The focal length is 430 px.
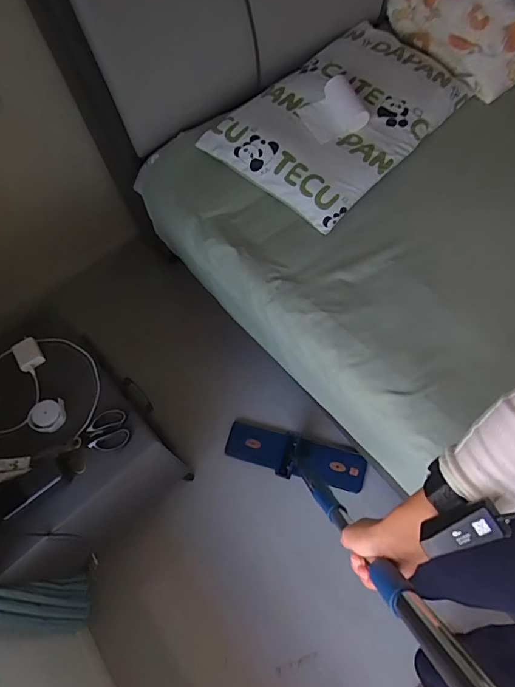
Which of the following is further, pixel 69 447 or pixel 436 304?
pixel 436 304

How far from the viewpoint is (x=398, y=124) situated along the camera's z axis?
109.4 centimetres

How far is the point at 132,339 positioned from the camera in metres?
1.672

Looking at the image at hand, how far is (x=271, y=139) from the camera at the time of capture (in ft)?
3.401

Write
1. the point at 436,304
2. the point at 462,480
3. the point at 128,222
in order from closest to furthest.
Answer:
the point at 462,480, the point at 436,304, the point at 128,222

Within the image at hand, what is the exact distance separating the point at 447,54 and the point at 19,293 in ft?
5.131

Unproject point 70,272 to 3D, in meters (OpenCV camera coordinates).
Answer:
(-0.657, -0.250, 1.513)

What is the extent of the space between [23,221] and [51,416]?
0.801m

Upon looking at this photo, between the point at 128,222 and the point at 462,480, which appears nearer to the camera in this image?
the point at 462,480

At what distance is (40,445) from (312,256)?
0.713 meters

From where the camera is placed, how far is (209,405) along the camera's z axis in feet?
5.594

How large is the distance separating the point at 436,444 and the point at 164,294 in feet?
3.524

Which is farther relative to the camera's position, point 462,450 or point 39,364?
point 39,364

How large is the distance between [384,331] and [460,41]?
36.50 inches

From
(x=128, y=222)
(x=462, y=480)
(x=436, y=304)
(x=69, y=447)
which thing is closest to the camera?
(x=462, y=480)

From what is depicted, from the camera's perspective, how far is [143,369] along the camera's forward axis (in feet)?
5.620

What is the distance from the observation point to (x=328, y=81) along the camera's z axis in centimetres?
108.8

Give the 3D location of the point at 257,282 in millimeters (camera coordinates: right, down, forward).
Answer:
(1, -140, 981)

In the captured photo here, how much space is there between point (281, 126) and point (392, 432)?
0.759 metres

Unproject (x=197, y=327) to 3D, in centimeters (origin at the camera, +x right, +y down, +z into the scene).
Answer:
(-22.5, -6.2, 163.0)

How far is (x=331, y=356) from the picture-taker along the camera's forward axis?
35.91 inches

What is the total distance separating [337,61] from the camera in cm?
116.4

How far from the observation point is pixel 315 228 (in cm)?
103.6
